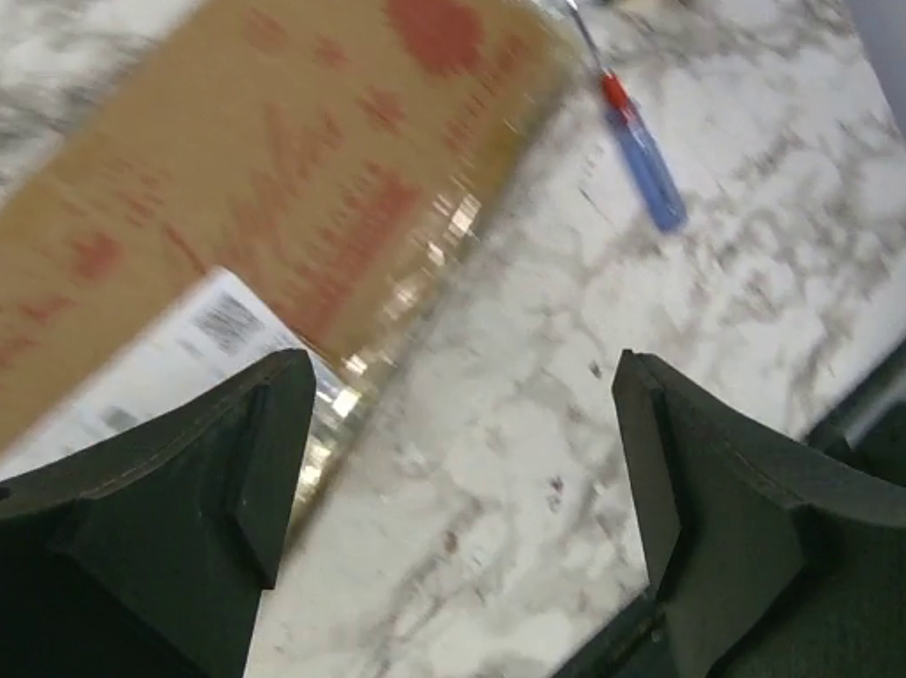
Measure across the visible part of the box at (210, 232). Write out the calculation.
Actual size: about 13.6 cm
Opposite edges: (90, 115), (373, 391)
Size in pixels = sqrt((373 - 90)^2 + (391 - 115)^2) = 395 px
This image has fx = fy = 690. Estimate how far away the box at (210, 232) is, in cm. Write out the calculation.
Distance = focal length * actual size / size in pixels = 690 * 13.6 / 395 = 23.8 cm
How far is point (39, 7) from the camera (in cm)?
33.8
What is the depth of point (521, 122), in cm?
31.1
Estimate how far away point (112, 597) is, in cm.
7.1
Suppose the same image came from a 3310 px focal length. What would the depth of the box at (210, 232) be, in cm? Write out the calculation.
Distance = focal length * actual size / size in pixels = 3310 * 13.6 / 395 = 114.0 cm
